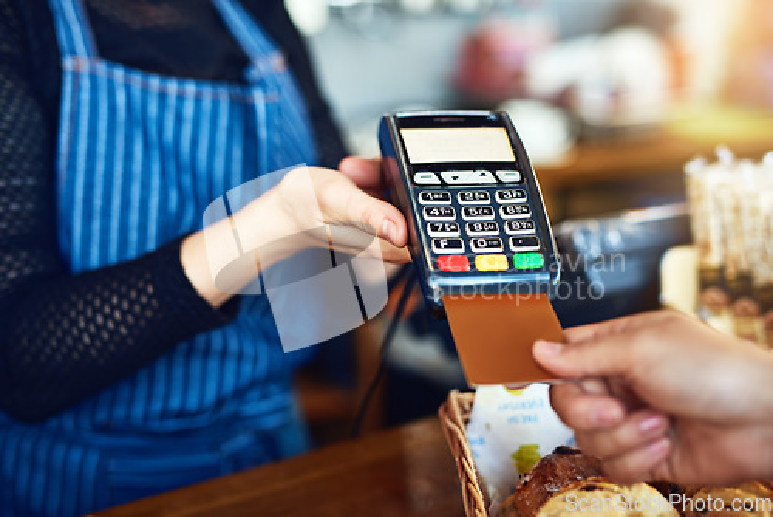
Along the camera's viewing axis, the orange credit card located at <501, 336> is 0.532 m out.
Along the camera's viewing axis, pixel <5, 119> is 0.713 m out.
Along the camera's viewing axis, the payment terminal keypad located at <480, 222> is 0.588 m out.
Along the camera's viewing axis, pixel <351, 280> is 0.701 m out.
Along the camera's viewing axis, pixel <31, 81> is 0.758 m out.
Along the camera's viewing axis, pixel <608, 378> is 0.523 m out.
The distance separating the orange credit card located at <501, 336> and the payment terminal keypad located at <480, 222> is roughly 0.080 m.
Between pixel <608, 378> and pixel <31, 81>, the distance is 0.460 m.
